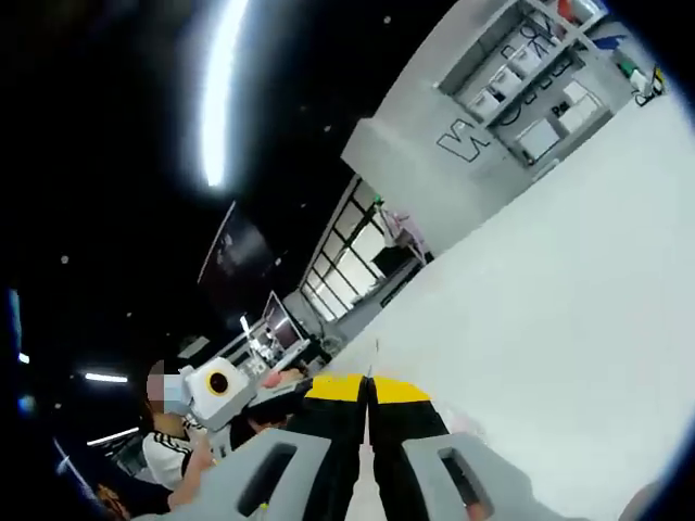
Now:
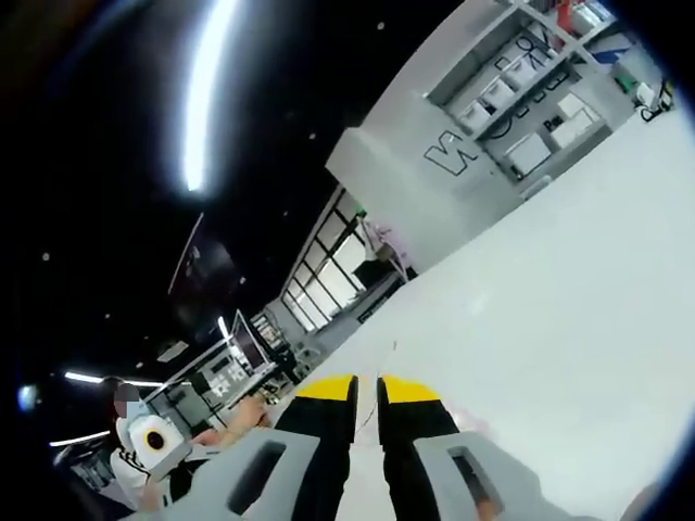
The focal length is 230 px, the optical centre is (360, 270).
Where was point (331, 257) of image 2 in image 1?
[349, 247]
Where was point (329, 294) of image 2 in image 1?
[348, 283]
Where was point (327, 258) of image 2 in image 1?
[345, 248]
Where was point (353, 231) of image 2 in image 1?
[371, 220]
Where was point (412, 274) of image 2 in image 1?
[430, 258]
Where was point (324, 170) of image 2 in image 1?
[339, 161]
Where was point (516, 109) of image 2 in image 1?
[524, 96]
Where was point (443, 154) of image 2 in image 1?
[456, 141]
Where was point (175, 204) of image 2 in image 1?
[195, 202]
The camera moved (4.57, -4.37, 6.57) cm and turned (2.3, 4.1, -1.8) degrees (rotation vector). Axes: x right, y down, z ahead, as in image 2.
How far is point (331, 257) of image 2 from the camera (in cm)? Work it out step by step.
Match in image 1: (349, 247)
Lens distortion: small
With the camera's turn undone = (349, 247) rotated by (-2.3, -4.1, 1.8) degrees = (333, 256)
Disparity in x = 333 − 331 = 2 px, too small to triangulate
Estimated depth ≈ 459.5 cm
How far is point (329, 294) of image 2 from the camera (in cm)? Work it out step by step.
Match in image 1: (348, 283)
Lens distortion: small
With the camera's turn undone = (348, 283) rotated by (-2.3, -4.1, 1.8) degrees = (331, 292)
Disparity in x = 331 − 329 = 2 px, too small to triangulate
Estimated depth ≈ 511.5 cm
